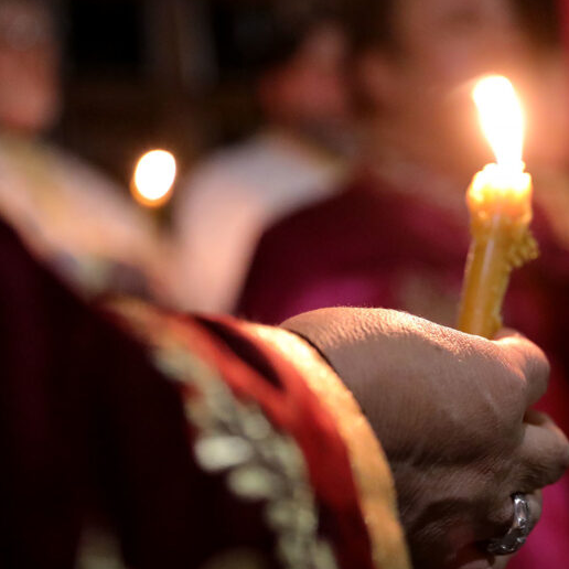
[request] What's the distance to the yellow beeswax candle located at [496, 211] from the camera position? Report lengths in centimeters. Format: JSON
[reply] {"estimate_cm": 49.5}
[request] What's the distance to the spot at pixel [223, 392] from the camera position? Report lengths in centimeters. Format: JSON
[reply] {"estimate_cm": 46.6}
[request] What's the distance to the spot at pixel [435, 378] from the camera position? Report lengths in centimeters. Format: JSON
[reply] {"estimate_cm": 48.1}
[request] What's the distance to the spot at pixel [238, 361] from the camera position? Report lengths in centimeters. Format: JSON
[reply] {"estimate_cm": 47.9}
